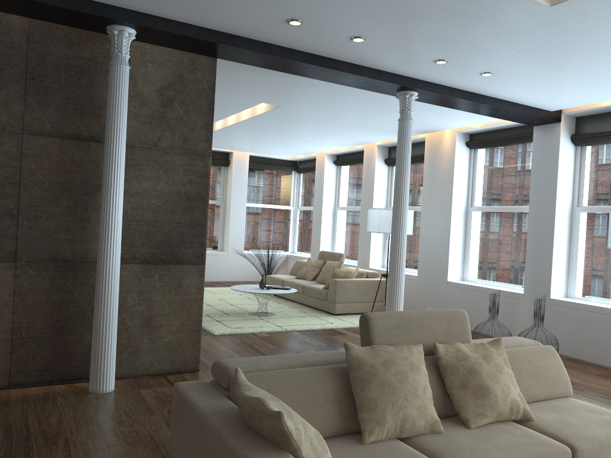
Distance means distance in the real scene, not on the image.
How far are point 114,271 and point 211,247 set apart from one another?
8.16 m

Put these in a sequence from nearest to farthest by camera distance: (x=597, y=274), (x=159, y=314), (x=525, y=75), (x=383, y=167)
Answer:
(x=159, y=314) → (x=525, y=75) → (x=597, y=274) → (x=383, y=167)

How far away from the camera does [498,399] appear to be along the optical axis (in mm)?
2894

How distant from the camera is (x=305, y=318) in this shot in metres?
7.89

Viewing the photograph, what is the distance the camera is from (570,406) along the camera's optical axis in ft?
10.7

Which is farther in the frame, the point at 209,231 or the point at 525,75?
the point at 209,231

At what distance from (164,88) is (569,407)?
12.9 feet

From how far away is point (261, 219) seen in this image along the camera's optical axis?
12929 millimetres

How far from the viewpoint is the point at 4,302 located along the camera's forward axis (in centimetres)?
410

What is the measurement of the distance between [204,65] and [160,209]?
1.37 m

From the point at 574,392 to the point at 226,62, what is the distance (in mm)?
4610

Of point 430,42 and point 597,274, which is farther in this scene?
point 597,274

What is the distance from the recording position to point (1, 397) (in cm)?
396

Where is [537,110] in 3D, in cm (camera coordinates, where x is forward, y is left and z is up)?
(642, -282, 144)

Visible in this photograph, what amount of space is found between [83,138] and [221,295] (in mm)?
5834

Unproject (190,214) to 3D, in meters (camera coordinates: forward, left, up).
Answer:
(4.80, 1.04, 0.13)

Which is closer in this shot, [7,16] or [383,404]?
[383,404]

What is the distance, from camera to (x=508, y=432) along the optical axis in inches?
110

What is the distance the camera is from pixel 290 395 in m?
2.55

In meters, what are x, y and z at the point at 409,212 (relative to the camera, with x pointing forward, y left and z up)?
(7.84, -1.53, 0.24)

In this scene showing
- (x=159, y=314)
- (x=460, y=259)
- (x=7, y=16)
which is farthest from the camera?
(x=460, y=259)

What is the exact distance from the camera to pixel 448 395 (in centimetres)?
299

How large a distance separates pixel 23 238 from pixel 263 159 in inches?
351
